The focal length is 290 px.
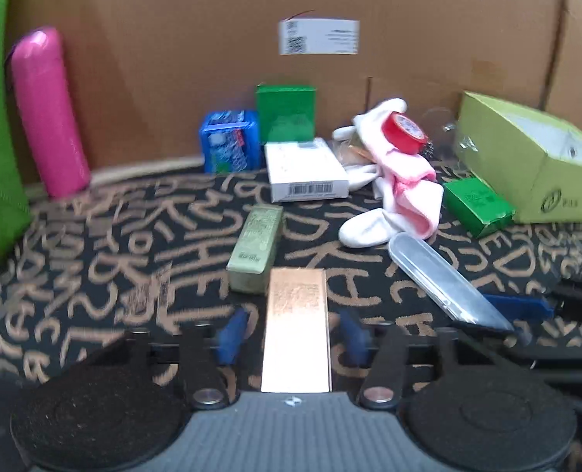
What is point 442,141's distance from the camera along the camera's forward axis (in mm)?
326

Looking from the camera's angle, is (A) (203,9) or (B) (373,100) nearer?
(A) (203,9)

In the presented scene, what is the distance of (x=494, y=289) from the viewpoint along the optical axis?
18.4 centimetres

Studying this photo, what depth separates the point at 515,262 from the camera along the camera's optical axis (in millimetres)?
204

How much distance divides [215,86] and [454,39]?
282mm

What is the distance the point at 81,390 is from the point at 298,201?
8.51 inches

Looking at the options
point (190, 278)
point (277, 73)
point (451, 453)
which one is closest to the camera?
point (451, 453)

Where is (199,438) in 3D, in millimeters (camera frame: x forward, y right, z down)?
(46, -18, 40)

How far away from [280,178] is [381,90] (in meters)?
0.174

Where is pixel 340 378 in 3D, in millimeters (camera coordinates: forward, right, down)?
(142, 26, 76)

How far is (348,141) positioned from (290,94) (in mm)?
86

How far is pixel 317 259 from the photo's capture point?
202 millimetres

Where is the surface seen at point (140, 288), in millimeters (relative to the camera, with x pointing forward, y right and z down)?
(178, -102, 35)

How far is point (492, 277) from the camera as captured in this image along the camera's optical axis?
19.2cm

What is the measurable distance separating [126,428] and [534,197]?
0.323m

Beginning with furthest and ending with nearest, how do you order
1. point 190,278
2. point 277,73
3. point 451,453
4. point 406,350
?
point 277,73, point 190,278, point 406,350, point 451,453

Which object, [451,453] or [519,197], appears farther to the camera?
[519,197]

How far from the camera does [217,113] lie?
28.2 cm

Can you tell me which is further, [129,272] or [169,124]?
[169,124]

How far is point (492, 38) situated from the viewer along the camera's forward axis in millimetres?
241

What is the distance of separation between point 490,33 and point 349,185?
29.3 cm

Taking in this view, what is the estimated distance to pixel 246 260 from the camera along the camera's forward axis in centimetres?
17.2

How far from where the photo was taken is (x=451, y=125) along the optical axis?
0.323m
